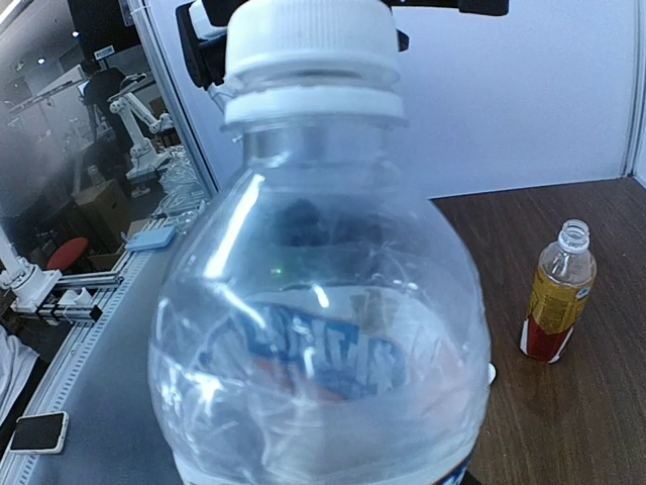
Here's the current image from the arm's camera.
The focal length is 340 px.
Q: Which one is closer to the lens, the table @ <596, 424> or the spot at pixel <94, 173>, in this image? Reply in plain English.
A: The table @ <596, 424> is nearer the lens.
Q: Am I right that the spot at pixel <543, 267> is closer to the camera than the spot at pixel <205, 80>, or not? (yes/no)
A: Yes
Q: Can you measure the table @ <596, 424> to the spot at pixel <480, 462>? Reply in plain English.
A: The distance is about 14.2 centimetres.
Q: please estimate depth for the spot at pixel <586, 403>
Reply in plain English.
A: The depth is 28.2 centimetres.
